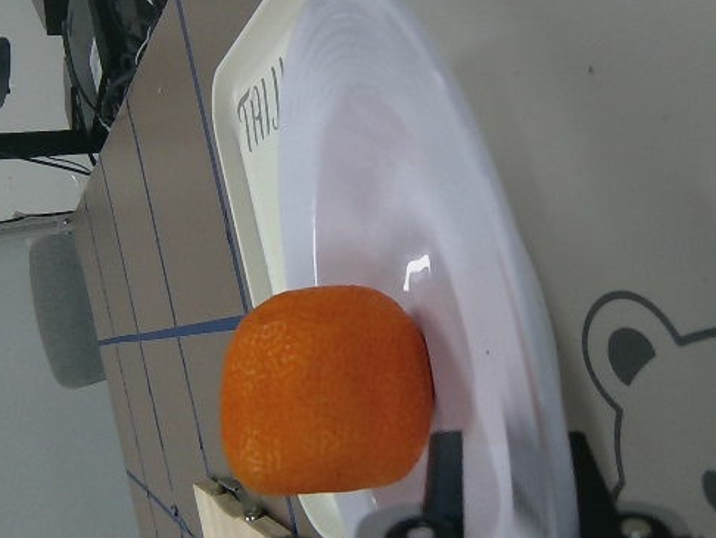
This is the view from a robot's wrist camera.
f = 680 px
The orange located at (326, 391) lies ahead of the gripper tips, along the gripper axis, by 3.7 cm.
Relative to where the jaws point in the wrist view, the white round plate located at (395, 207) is 5.9 cm up.
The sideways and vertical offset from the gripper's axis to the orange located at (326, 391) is 4.9 cm left and 0.9 cm up.
